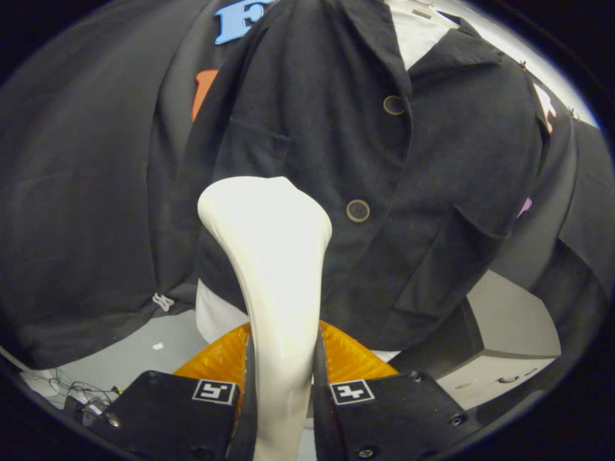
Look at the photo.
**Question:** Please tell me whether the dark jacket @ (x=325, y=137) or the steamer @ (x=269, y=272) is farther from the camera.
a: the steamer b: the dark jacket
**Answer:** b

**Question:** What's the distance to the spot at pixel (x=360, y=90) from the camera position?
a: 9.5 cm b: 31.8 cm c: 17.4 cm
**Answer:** c

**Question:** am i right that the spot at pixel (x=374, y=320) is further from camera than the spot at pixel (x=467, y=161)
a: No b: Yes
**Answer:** b

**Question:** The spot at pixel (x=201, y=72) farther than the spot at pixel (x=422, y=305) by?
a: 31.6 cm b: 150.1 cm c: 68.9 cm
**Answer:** a

